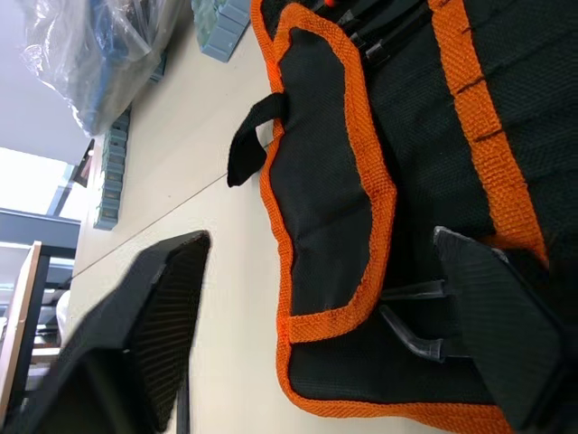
Looking through the camera, the point at [479, 63] is about 10cm away.
By my estimate, the point at [442, 112] is 11cm from the camera.
Measured from the camera, the closer of the point at [181, 70] and the point at [425, 57] is the point at [425, 57].
The distance from the camera to the point at [154, 99] is 41cm.
The range from the camera to the point at [176, 252] is 8cm.
The distance between the lens and the point at [507, 252] is 9cm.
The point at [442, 112] and the point at [181, 70] sit about 31cm from each other.
